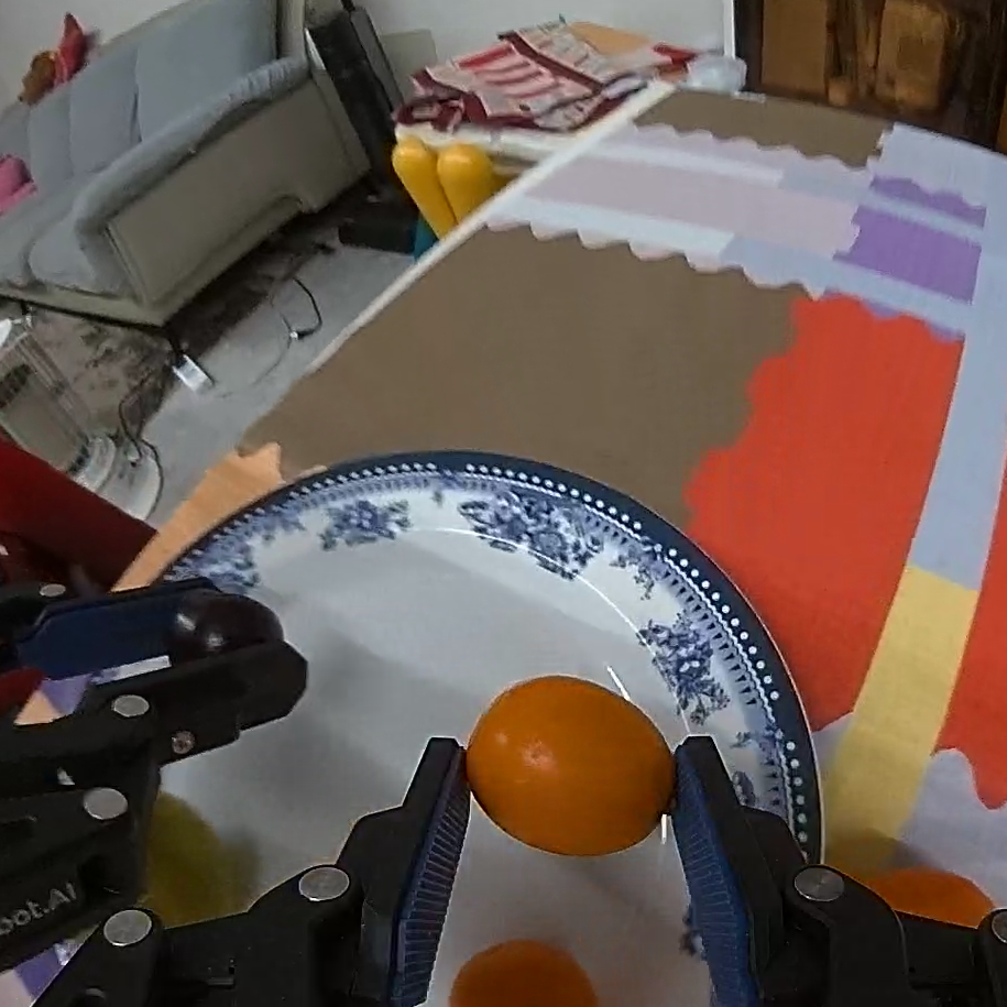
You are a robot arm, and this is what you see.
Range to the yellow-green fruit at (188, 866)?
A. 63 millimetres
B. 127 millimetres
B
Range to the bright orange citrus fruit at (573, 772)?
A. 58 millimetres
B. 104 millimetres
B
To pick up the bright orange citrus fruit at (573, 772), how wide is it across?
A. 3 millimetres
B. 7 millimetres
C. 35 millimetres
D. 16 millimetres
C
